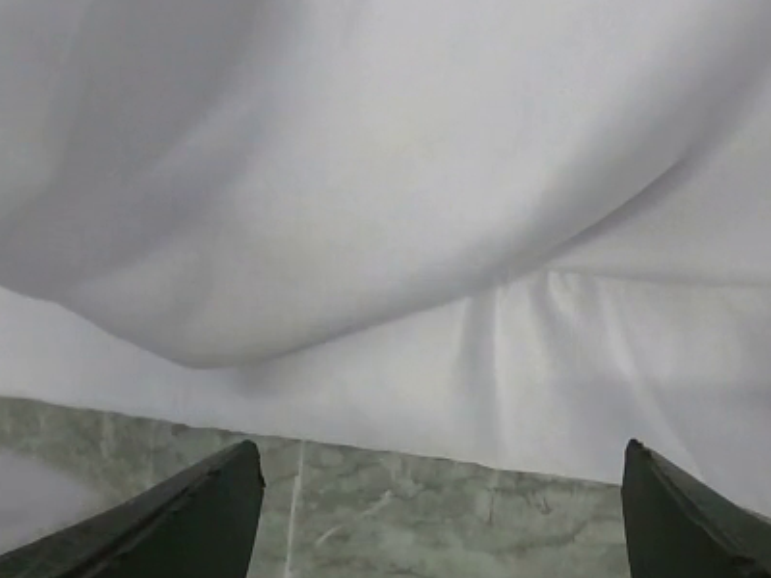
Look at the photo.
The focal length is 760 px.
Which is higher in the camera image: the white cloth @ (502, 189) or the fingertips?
The white cloth @ (502, 189).
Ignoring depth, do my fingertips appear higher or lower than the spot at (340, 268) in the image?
Lower.
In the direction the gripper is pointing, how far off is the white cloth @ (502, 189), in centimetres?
Around 6.8 cm.
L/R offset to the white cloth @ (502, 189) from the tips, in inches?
0.5 in right.
